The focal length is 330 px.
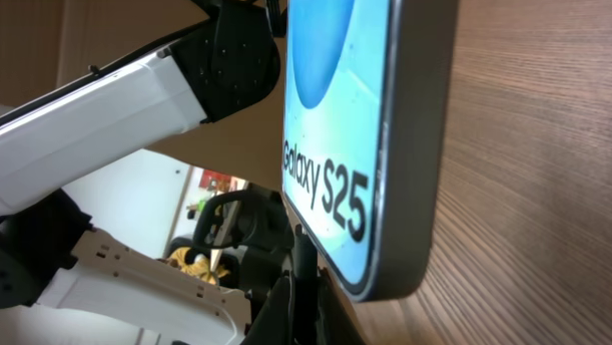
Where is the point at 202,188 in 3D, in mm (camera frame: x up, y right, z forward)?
(-112, -743, 2340)

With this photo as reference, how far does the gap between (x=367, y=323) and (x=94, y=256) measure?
324mm

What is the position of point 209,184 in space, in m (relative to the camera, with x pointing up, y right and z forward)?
(-0.079, -0.656, 2.217)

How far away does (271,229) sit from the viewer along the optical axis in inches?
79.15

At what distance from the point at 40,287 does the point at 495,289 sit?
0.380 m

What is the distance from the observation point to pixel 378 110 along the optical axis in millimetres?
33

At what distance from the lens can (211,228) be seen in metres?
2.108

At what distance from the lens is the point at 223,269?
7.698 ft

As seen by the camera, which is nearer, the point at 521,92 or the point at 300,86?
the point at 300,86

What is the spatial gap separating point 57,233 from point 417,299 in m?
0.358

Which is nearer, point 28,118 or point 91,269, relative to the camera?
point 28,118

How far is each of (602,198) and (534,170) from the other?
0.180ft

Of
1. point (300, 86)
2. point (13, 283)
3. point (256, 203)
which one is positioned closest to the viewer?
point (300, 86)

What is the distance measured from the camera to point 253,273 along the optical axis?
2.209 meters

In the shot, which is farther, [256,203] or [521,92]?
[256,203]

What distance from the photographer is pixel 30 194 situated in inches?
9.29

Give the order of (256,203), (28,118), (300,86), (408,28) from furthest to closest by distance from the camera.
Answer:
(256,203) > (28,118) > (300,86) > (408,28)

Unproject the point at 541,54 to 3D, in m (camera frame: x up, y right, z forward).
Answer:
(0.110, 0.219, 0.300)

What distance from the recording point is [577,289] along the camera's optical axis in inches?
8.86

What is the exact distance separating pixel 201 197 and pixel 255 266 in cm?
66.1

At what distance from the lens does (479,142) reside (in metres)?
0.337

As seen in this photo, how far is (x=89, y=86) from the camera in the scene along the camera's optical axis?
214mm

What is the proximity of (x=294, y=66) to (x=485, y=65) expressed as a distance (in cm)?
36.1
